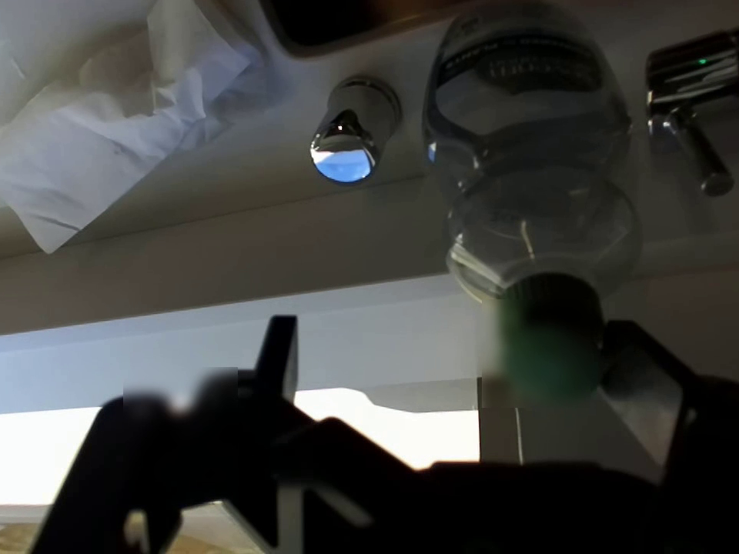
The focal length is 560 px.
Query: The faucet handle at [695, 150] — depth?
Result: 23.5 cm
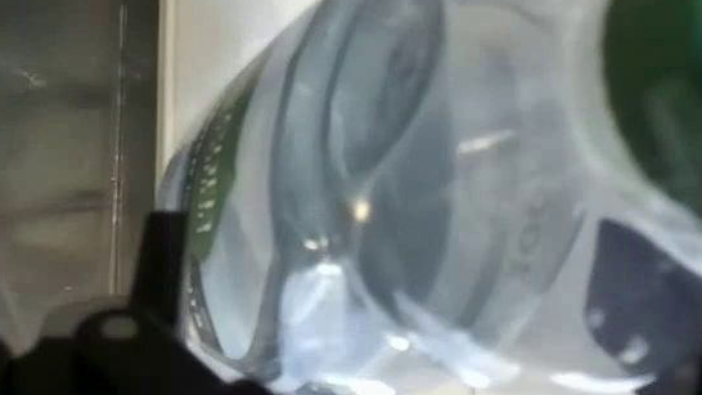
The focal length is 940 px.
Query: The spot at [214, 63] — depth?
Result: 28.6 cm
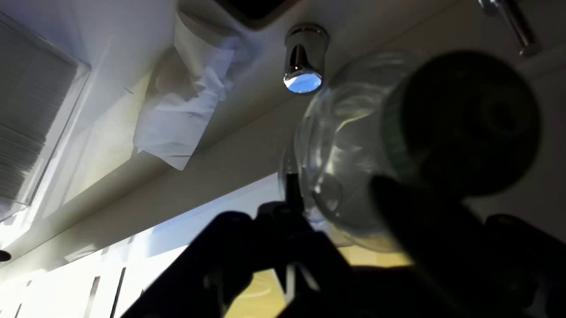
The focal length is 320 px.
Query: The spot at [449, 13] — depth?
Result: 31.0 cm
